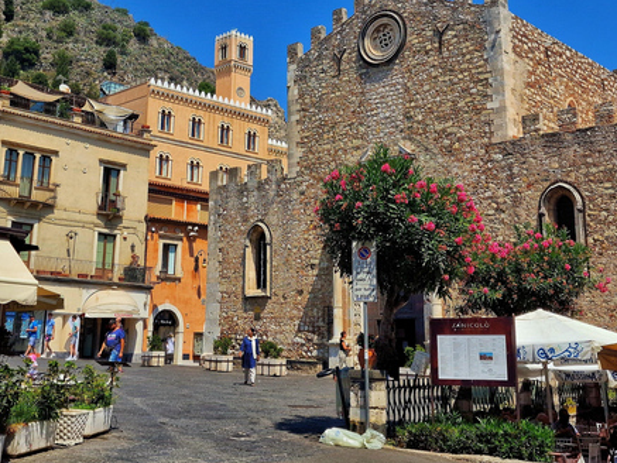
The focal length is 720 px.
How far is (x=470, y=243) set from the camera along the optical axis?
42.8 ft

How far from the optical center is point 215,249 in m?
28.1

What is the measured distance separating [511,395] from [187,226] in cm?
3117

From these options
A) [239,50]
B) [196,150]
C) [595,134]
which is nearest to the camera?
[595,134]

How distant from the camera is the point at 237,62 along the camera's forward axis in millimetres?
74808

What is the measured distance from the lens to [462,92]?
2159 centimetres

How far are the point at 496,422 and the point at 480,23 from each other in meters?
14.2

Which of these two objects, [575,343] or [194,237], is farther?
[194,237]

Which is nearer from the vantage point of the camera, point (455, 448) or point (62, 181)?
point (455, 448)

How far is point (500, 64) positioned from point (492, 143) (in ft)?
7.70

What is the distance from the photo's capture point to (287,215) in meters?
25.8

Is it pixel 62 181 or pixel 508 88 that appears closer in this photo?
pixel 508 88

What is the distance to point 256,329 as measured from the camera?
25.9m

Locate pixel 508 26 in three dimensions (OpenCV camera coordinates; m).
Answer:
(5.92, -6.08, 21.00)

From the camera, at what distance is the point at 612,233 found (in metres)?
17.8

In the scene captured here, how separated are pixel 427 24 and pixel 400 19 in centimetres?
107

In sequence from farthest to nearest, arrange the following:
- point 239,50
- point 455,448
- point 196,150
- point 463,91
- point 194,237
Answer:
point 239,50 → point 196,150 → point 194,237 → point 463,91 → point 455,448

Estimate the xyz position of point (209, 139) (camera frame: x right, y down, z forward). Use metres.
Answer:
(-7.41, -6.95, 53.39)

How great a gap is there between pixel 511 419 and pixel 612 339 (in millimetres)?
2046

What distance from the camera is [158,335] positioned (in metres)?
41.0

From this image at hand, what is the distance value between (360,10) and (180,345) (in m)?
25.1

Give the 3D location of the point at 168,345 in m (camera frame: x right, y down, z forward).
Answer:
(-6.51, 5.27, 33.47)

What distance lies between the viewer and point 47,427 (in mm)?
9586
